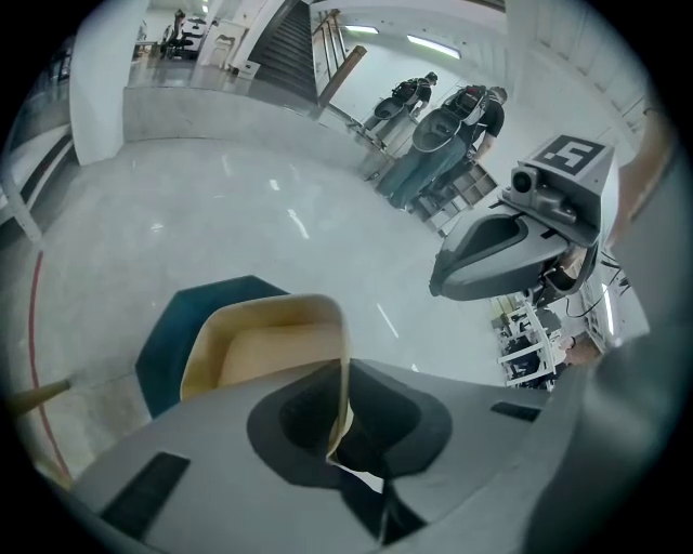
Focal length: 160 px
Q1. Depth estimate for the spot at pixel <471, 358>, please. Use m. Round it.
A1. 1.13 metres

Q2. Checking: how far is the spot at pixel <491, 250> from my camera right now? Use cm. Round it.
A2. 10 centimetres

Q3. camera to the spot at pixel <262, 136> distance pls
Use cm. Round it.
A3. 83 centimetres

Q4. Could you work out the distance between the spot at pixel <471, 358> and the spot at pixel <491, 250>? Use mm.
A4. 1619 millimetres

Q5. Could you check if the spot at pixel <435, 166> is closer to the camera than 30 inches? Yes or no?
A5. No

